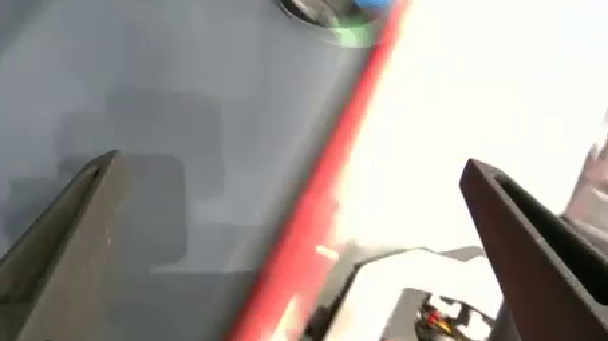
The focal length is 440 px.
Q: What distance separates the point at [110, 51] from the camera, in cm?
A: Roughly 19.5 centimeters.
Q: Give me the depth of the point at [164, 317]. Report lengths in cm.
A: Roughly 15.6 centimeters.
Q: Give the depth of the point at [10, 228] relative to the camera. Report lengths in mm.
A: Roughly 161 millimeters.
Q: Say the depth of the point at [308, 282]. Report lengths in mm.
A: Roughly 192 millimeters.
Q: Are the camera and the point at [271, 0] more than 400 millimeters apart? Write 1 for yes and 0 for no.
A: 0
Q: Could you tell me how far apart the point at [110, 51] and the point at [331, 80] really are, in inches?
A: Roughly 4.0 inches.
